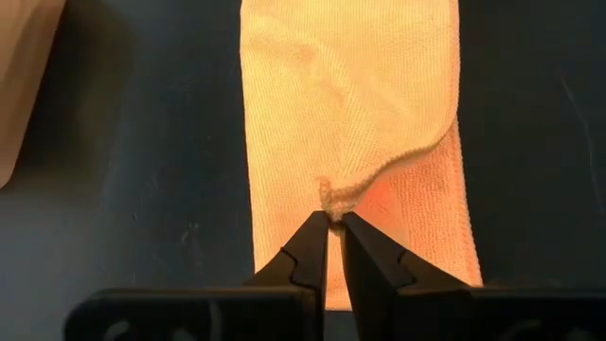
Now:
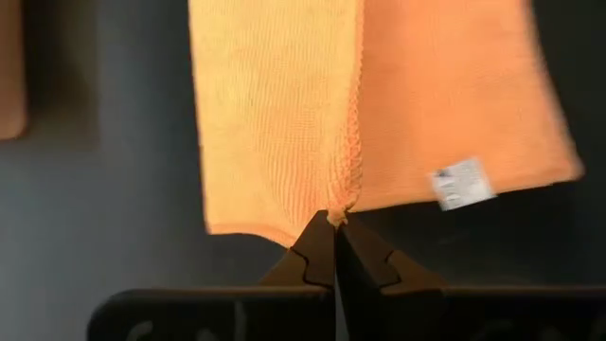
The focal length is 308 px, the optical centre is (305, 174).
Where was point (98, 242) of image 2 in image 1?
[59, 327]
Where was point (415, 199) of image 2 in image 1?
hidden
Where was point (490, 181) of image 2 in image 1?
hidden
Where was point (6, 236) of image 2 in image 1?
out of view
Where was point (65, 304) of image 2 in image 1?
out of view
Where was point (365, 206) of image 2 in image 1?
hidden
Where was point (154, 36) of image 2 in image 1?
[178, 124]
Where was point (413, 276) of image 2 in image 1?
on the gripper
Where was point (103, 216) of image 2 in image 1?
[75, 297]
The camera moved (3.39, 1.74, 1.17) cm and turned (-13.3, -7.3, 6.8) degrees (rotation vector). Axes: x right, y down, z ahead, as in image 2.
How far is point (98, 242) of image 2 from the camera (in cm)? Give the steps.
Same point in image 1: (59, 327)
Lens distortion: small
Corrected for the turn = (59, 327) rotated by (13.3, 7.3, -6.8) degrees = (147, 258)
Disparity in x = 147 - 98 = 49 px
Pixels from centre = 147 - 305 = -158 px
Depth = (focal length * move right - pixels from centre * move ahead) / disparity = (308 * 3.39 - (-158) * 1.17) / 49 = (1044.12 - (-184.86)) / 49 = 1228.98 / 49 = 25.1 cm
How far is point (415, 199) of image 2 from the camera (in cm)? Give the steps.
Same point in image 1: hidden, so can't triangulate
Depth by eye: about 14.6 cm
